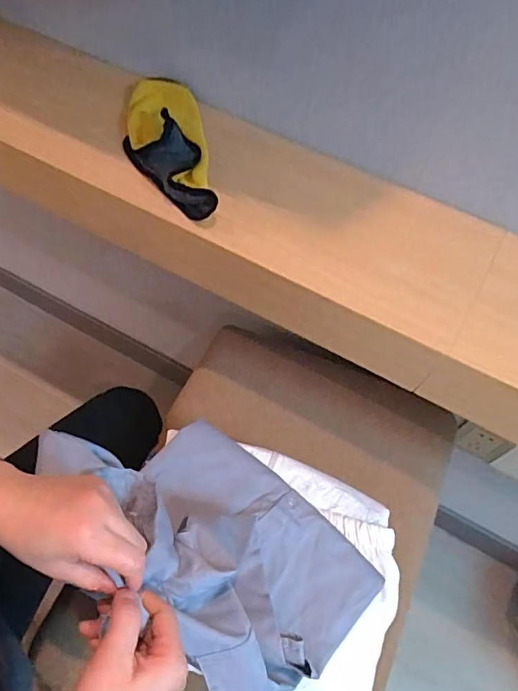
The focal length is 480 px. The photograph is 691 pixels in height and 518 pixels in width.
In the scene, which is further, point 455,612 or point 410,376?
point 455,612

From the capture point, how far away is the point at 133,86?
0.680 meters

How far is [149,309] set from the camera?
103.6 centimetres

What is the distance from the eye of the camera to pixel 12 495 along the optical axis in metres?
0.296

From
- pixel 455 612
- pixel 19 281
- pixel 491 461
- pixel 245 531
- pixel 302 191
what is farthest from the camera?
pixel 19 281

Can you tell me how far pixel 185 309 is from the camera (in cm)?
98.9

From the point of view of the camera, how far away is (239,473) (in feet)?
1.803

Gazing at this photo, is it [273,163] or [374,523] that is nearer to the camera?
[374,523]

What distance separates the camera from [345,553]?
521mm

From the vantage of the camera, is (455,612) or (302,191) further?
(455,612)

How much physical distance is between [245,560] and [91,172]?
47.2 cm

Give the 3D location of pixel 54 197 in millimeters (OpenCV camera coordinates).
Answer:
(-268, -179, 631)

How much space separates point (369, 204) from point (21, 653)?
0.612m

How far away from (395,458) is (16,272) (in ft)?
3.152

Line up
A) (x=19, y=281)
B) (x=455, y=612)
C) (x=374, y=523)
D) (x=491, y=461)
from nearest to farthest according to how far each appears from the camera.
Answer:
1. (x=374, y=523)
2. (x=491, y=461)
3. (x=455, y=612)
4. (x=19, y=281)

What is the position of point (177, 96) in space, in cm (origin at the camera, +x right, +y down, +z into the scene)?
(-10.7, -28.0, 63.2)

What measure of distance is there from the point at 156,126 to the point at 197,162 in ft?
0.216

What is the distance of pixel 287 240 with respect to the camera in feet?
1.943

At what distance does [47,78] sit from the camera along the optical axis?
673 millimetres

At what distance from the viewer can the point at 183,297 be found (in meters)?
0.967

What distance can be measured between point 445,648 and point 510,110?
915 millimetres

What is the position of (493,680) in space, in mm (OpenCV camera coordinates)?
(453, 669, 924)

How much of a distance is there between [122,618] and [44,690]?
12.82 inches
